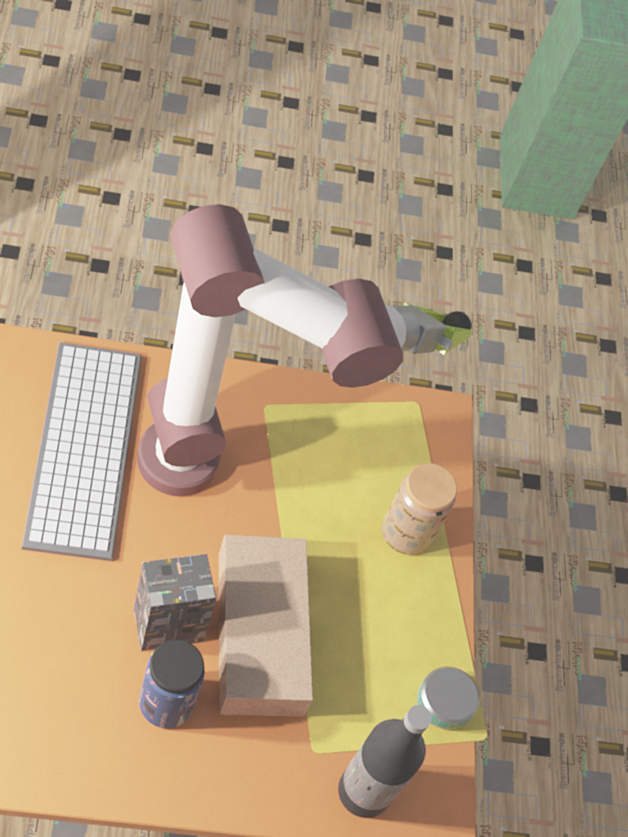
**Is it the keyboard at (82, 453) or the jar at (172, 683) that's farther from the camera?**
The keyboard is farther.

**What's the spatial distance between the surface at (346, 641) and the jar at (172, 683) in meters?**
Roughly 0.33 metres in a straight line.

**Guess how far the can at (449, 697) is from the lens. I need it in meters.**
Maybe 1.99 metres.

